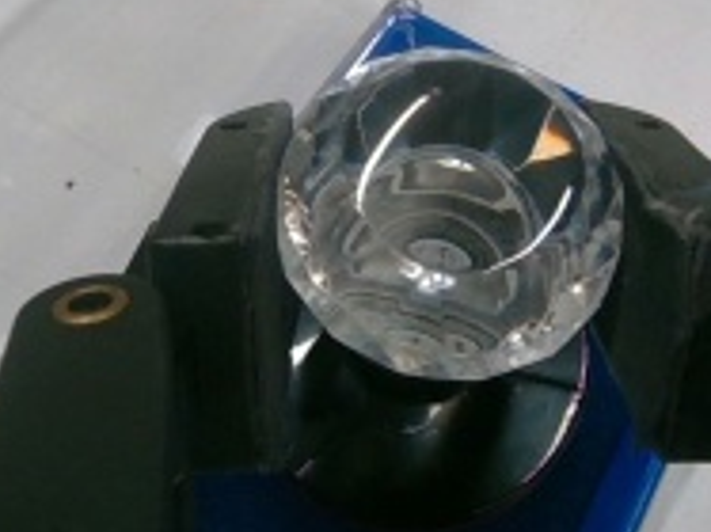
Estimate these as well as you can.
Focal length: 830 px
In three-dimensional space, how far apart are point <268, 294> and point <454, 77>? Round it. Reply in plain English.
Going straight from point <268, 294> to point <454, 77> covers 1 inch.
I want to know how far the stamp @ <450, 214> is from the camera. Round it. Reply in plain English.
The stamp @ <450, 214> is at a depth of 3 inches.
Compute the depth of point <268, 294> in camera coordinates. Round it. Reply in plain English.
The scene depth at point <268, 294> is 3 inches.
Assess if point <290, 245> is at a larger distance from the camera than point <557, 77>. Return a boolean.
False
